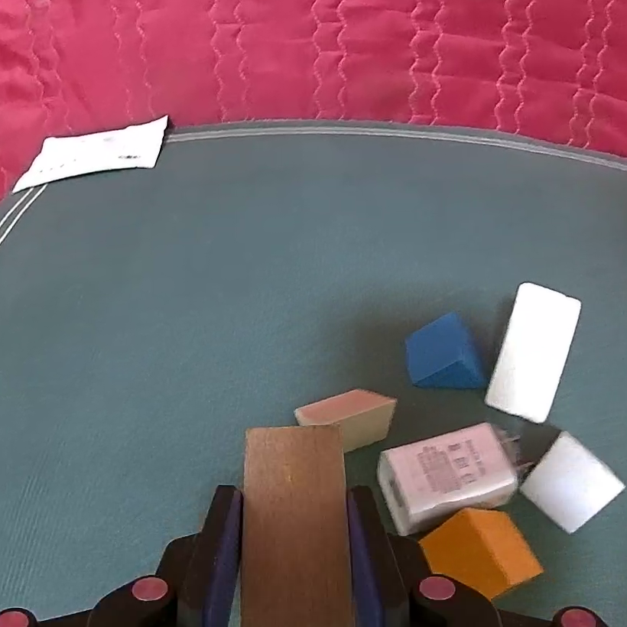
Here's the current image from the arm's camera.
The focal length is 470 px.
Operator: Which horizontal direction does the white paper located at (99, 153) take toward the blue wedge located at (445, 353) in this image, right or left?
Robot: right
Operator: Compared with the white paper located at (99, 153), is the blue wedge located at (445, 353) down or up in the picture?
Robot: down
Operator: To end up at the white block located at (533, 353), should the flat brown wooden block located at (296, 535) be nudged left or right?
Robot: right
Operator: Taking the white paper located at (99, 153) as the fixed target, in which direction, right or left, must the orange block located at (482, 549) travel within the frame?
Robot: left
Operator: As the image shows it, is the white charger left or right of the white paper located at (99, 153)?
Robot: right
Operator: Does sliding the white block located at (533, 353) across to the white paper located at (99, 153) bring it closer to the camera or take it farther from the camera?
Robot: farther
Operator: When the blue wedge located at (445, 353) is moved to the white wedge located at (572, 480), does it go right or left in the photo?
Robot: right
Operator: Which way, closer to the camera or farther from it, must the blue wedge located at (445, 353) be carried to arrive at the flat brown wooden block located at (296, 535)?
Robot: closer
